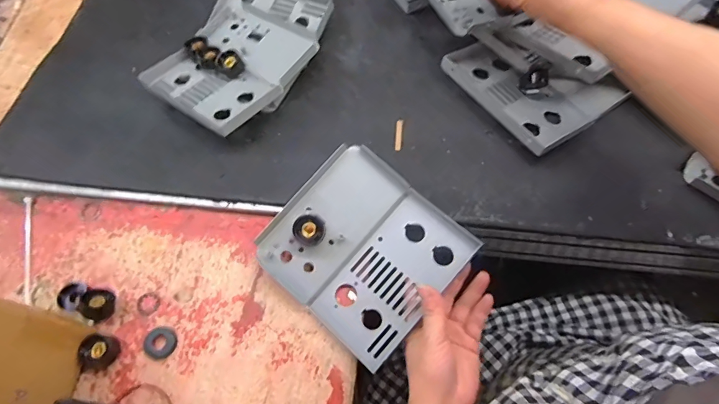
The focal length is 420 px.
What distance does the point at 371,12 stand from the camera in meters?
0.56

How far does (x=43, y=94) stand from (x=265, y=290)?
1.311 feet

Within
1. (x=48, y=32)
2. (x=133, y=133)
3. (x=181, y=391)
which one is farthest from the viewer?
(x=48, y=32)

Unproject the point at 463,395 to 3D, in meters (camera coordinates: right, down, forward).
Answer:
(0.091, 0.169, 0.371)

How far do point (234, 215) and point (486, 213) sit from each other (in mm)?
270

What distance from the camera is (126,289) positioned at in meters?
0.44

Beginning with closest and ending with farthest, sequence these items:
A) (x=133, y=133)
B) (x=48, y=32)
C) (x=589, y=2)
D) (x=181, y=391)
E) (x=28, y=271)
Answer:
(x=589, y=2) → (x=181, y=391) → (x=28, y=271) → (x=133, y=133) → (x=48, y=32)

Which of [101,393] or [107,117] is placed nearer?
[101,393]

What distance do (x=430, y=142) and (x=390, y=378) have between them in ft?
0.94

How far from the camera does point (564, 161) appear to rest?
17.59 inches

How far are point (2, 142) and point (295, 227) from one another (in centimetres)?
39.7

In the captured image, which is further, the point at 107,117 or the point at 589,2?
the point at 107,117

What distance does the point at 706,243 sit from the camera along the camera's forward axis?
41.7cm

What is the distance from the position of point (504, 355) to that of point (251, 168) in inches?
14.28

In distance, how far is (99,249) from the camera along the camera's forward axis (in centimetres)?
46.5

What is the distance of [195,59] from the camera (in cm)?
53.9

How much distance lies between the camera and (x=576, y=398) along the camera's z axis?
294 millimetres

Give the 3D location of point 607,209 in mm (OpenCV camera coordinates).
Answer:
(252, 8, 432)

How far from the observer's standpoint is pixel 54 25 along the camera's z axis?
61.9 centimetres

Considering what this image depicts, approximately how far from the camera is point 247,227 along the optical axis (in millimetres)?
463

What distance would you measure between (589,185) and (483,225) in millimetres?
118

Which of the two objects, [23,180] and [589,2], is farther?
[23,180]

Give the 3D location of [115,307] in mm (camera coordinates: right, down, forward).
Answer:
(-250, 109, 436)
